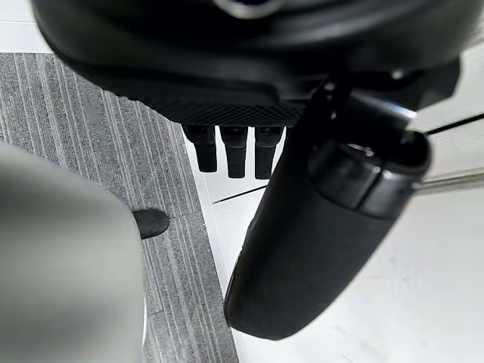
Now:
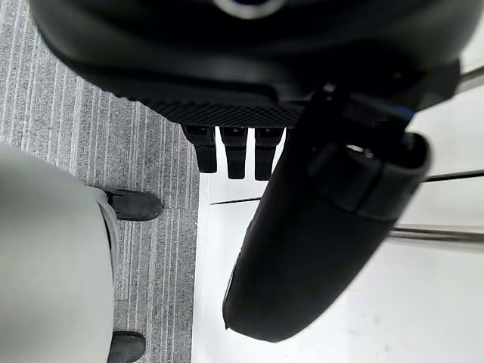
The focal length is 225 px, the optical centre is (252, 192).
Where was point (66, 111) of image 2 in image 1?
[48, 153]
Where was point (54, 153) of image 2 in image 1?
hidden
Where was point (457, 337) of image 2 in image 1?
[453, 252]
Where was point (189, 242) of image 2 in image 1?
[202, 243]
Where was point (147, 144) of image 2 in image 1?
[136, 163]
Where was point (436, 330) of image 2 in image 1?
[436, 251]
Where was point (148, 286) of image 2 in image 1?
[178, 292]
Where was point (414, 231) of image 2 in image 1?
hidden
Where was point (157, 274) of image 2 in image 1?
[183, 280]
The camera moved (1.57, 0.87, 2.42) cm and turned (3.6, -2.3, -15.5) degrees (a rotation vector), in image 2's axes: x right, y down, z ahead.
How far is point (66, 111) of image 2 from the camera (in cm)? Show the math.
Match in image 1: (48, 153)
Lens distortion: small
Corrected for the turn = (48, 153) rotated by (-3.6, 2.3, 15.5) degrees = (82, 119)
Shift in x = 82 - 66 = 16 px
Pixels from centre = 82 - 252 = -170 px
Depth = (focal length * move right - pixels from centre * move ahead) / shift = (225 * 1.57 - (-170) * 2.42) / 16 = (353.25 - (-411.4)) / 16 = 764.65 / 16 = 47.8 cm
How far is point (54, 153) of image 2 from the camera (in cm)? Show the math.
Match in image 1: hidden, so can't triangulate
Estimated depth ≈ 46.8 cm
